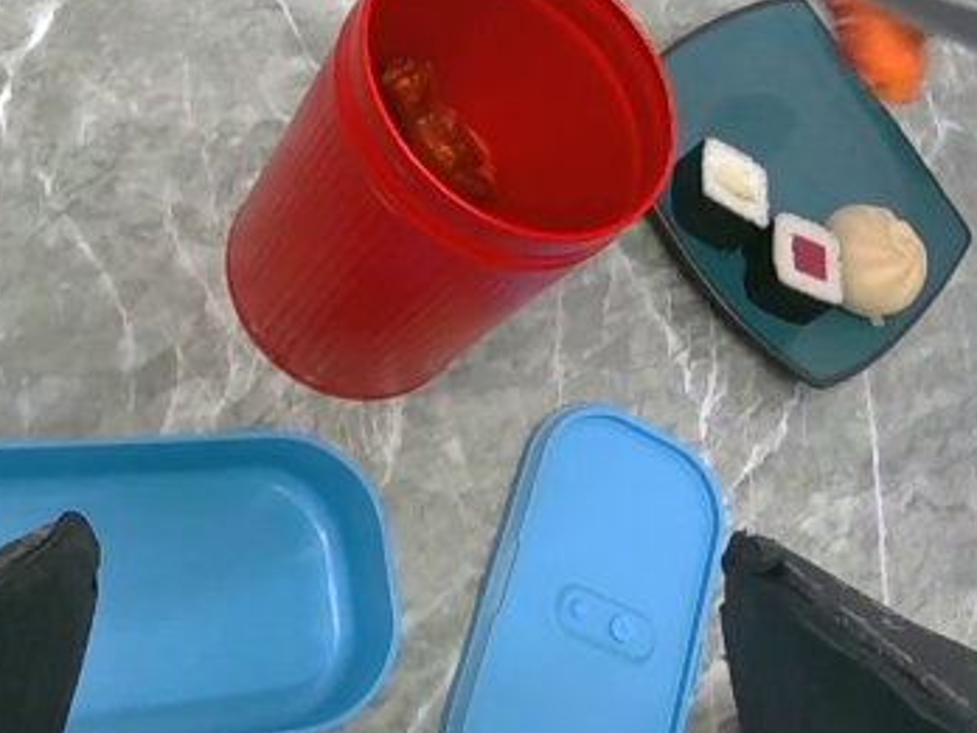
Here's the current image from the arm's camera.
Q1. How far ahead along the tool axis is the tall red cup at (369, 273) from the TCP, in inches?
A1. ~7.0 in.

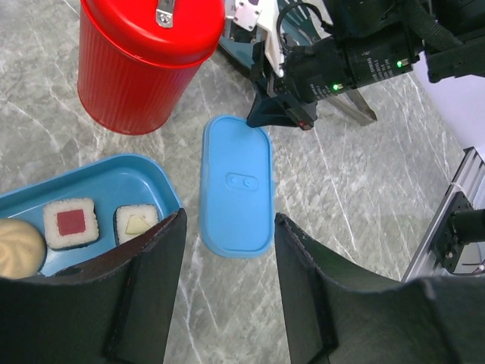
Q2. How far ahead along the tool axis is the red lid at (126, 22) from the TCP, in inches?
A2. ~5.0 in.

